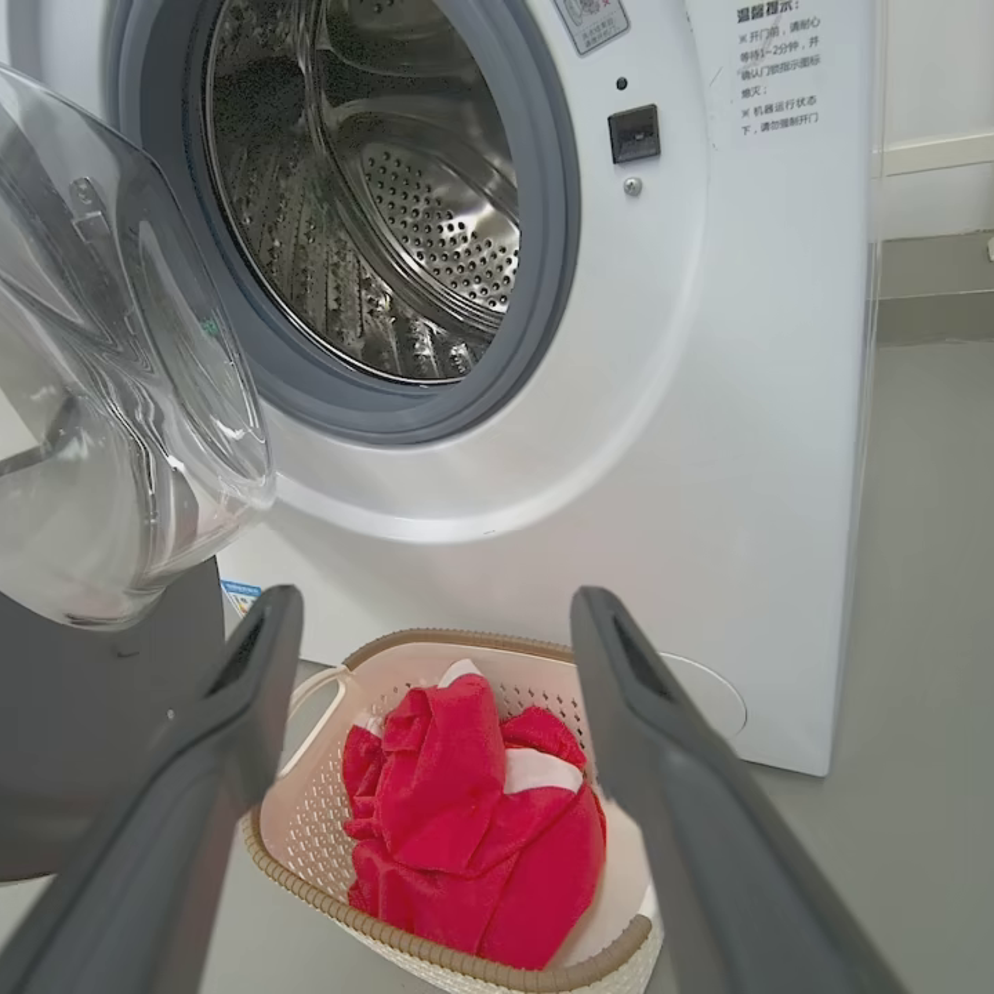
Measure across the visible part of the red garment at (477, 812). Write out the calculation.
Actual span ≈ 21.1 cm
Endpoints: (343, 762), (604, 860)
Span in pixels = sqrt((604 - 343)^2 + (860 - 762)^2) = 279 px
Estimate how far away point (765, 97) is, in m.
0.275
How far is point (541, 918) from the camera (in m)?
0.427
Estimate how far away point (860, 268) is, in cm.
29.5
